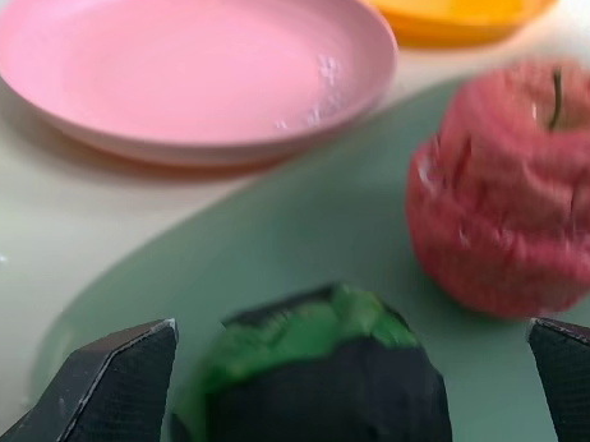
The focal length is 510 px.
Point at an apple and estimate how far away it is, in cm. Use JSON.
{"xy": [535, 183], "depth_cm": 12.9}
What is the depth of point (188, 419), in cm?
10.1
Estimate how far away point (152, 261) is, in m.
0.180
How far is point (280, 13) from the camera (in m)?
0.305
